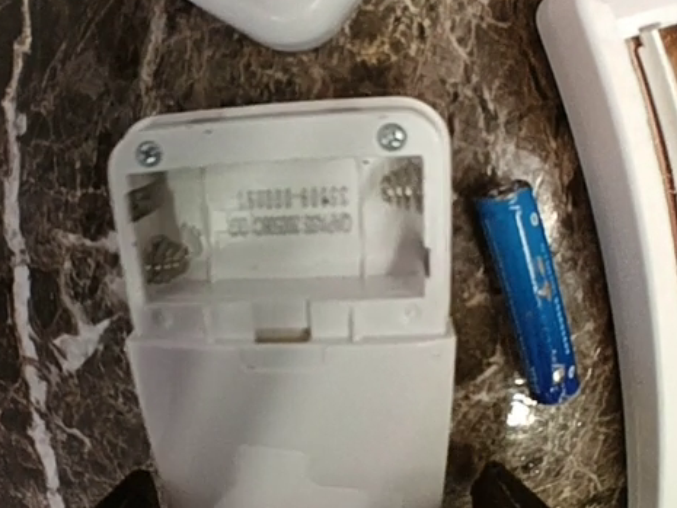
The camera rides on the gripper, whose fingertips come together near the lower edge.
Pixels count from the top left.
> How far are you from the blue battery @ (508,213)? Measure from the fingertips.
6.6 cm
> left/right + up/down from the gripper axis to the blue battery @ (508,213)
right: 3.0 cm / up: 5.8 cm
